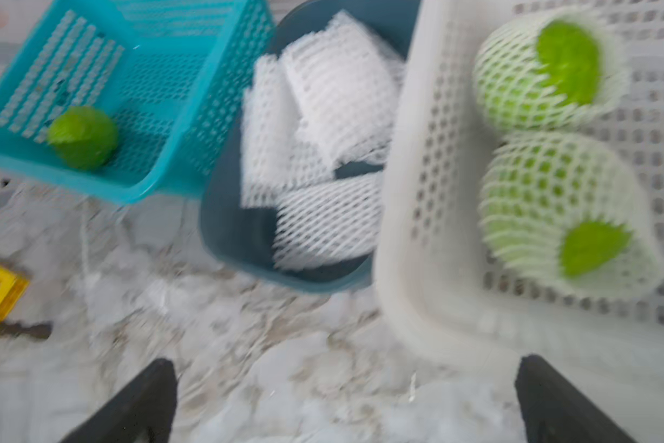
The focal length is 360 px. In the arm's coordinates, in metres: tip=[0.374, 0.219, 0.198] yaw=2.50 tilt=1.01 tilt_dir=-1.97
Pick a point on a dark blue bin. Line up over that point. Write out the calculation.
Dark blue bin: at (237, 230)
Going straight down, the gripper lands at: (447, 381)
Gap right in the picture ≈ -0.156 m
Gap up in the picture ≈ 0.104 m
Picture right, in the arm's axes = (cos(yaw), sin(yaw)) = (cos(2.50), sin(2.50)) = (-0.801, 0.598)
Picture up, in the arm's axes = (-sin(yaw), cos(yaw)) = (-0.598, -0.801)
Move = gap right × picture right + gap up × picture up = -0.156 × (-0.801, 0.598) + 0.104 × (-0.598, -0.801) = (0.063, -0.177) m
Goal = tip + move = (0.374, 0.219) + (0.063, -0.177) = (0.437, 0.042) m
Distance to move = √(0.063² + (-0.177)²) = 0.188 m
Already lined up (within 0.02 m)? 0.188 ≥ 0.02, so no
